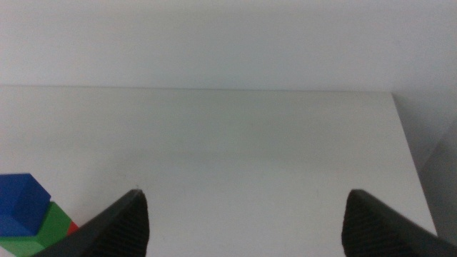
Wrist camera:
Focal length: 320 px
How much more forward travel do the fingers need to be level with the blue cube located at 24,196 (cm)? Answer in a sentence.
The remaining forward travel before the fingers are even with the blue cube located at 24,196 is 19.3 centimeters.
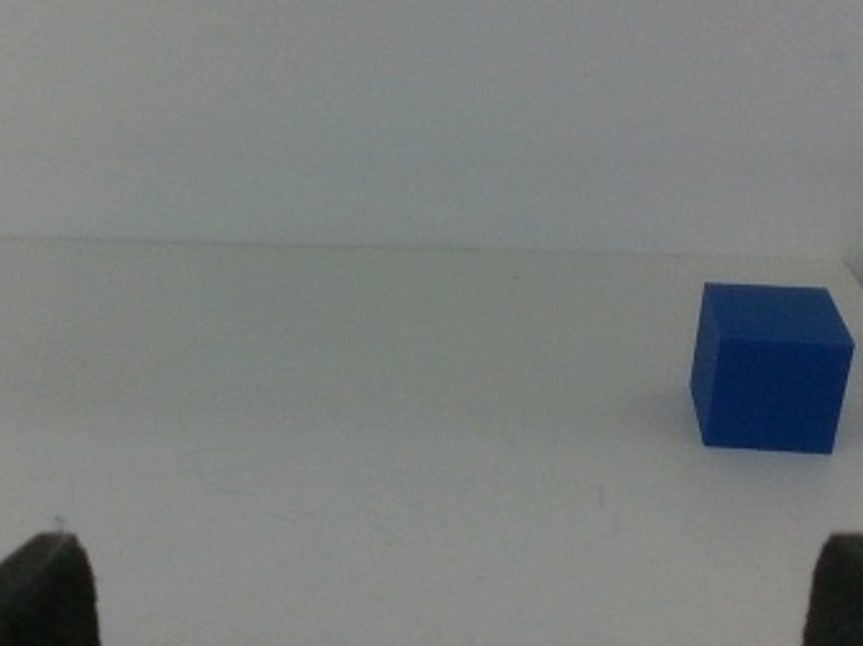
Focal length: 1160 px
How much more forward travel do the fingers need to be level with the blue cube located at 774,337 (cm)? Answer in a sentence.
The remaining forward travel before the fingers are even with the blue cube located at 774,337 is 32.1 centimeters.
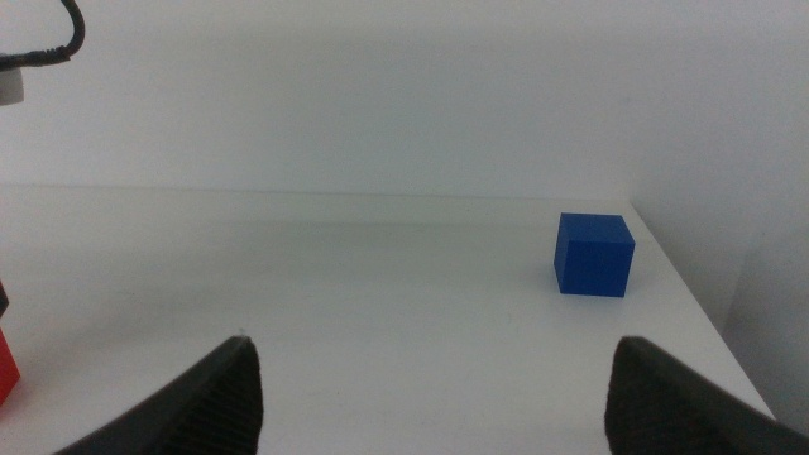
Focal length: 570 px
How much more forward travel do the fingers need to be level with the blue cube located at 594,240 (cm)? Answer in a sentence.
The remaining forward travel before the fingers are even with the blue cube located at 594,240 is 32.0 centimeters.
